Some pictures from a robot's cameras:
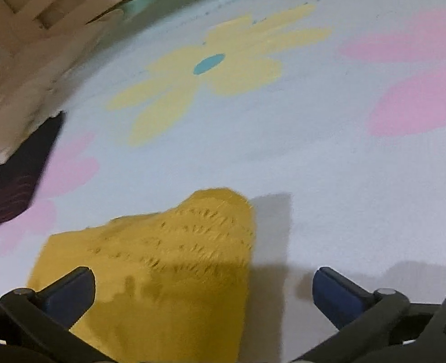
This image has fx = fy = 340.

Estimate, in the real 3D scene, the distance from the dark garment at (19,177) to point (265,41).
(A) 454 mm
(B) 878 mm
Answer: A
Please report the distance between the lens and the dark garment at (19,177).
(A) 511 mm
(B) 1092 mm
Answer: A
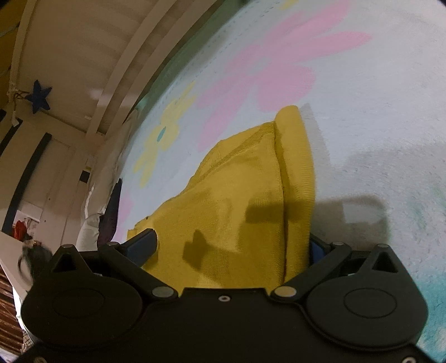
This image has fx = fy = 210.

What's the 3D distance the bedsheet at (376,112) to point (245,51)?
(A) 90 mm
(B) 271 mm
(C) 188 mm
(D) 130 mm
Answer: B
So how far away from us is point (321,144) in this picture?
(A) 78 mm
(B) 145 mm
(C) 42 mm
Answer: B
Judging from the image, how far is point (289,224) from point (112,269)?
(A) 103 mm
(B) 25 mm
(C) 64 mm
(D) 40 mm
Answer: A
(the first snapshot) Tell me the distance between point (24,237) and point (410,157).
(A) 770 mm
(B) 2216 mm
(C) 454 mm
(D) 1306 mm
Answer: C
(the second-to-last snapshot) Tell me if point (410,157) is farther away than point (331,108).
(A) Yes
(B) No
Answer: B
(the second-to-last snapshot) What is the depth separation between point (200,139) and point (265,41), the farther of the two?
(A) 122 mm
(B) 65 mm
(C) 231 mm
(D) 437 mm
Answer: B
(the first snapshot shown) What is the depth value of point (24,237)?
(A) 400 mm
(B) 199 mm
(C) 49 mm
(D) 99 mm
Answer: A
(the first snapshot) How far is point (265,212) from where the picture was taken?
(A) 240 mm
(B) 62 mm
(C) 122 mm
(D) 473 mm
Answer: A
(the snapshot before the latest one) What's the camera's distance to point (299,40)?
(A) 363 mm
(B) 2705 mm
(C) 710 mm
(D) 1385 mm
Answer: A
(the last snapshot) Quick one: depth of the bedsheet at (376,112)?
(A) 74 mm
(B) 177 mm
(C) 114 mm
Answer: C
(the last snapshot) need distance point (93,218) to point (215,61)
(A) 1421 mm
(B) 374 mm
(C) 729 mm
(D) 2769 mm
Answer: C
